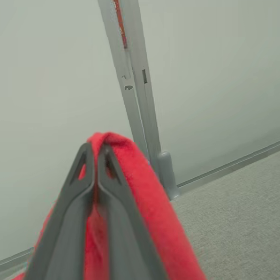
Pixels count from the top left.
What distance is there between the slim grey post at pixel (136,70) and the surface at (215,6)?
20.9cm.
How much farther into the scene does the surface at (145,140) lie than the slim grey post at pixel (136,70)?
10.7cm.
Compute the norm of the vector from the surface at (145,140) to the surface at (19,76).
35.3cm.
the depth at the surface at (195,48)?
55.3cm.
Camera-to-surface at (19,76) range?
42.5cm.
